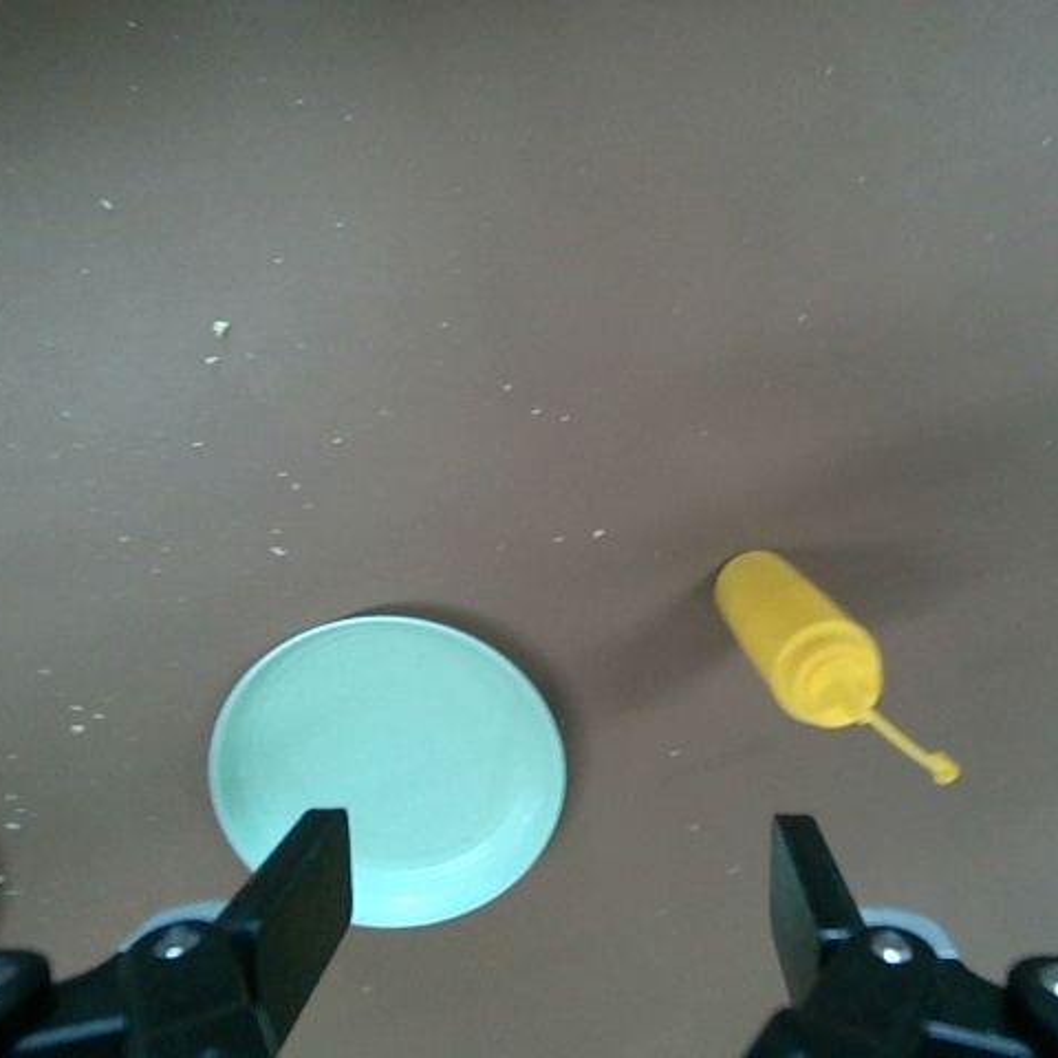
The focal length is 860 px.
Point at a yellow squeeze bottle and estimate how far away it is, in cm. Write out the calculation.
Location: (812, 655)
Endpoints: (783, 709), (876, 647)
Apparent span = √((876 - 783)² + (709 - 647)²) = 112 px
Actual span ≈ 4.9 cm
Distance = focal length × actual span / apparent span = 860 × 4.9 / 112 = 37.6 cm
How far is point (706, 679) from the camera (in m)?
0.516
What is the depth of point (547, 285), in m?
0.452
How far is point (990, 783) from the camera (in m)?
0.549
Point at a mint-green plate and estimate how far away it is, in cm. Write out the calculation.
Location: (395, 721)
Endpoints: (237, 686), (543, 849)
Apparent span = √((543 - 237)² + (849 - 686)²) = 347 px
Actual span ≈ 19.8 cm
Distance = focal length × actual span / apparent span = 860 × 19.8 / 347 = 49.1 cm
